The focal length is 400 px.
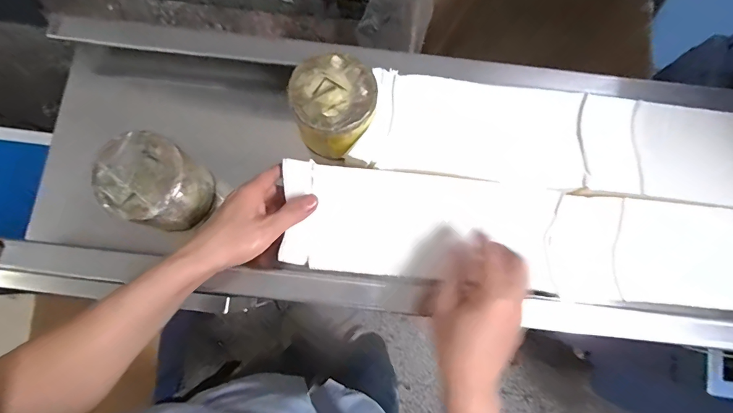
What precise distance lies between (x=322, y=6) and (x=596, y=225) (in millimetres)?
1258

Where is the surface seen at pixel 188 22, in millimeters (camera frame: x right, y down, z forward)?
(-687, -711, 1535)

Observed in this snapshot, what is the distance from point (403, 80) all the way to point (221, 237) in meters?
0.267

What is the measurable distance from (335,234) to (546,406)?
114.4 centimetres

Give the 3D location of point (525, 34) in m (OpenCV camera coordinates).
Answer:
(0.326, -0.353, 0.817)

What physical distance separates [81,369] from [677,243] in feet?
1.993

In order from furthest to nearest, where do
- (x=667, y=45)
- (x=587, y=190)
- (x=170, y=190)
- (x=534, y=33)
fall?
(x=667, y=45) > (x=534, y=33) > (x=587, y=190) > (x=170, y=190)

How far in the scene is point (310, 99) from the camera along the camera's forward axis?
420 mm

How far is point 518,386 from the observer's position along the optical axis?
1.268 metres

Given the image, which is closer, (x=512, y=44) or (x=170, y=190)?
(x=170, y=190)

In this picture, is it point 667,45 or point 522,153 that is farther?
point 667,45

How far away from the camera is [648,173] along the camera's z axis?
1.479 feet

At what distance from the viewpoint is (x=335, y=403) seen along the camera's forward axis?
0.597m

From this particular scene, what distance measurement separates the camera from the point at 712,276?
1.434 feet

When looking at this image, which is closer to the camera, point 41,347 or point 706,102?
point 41,347

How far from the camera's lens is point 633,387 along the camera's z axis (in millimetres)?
1077

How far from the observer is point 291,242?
42.9 cm

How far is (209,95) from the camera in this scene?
920 mm

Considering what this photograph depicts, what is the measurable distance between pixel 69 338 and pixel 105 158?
177 mm

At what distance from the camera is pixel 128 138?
1.352 ft

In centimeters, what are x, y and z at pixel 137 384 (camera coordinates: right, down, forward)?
(-37.8, 29.3, 65.6)

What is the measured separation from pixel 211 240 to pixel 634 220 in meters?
0.448

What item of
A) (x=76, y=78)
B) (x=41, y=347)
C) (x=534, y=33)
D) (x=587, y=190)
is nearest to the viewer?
(x=41, y=347)
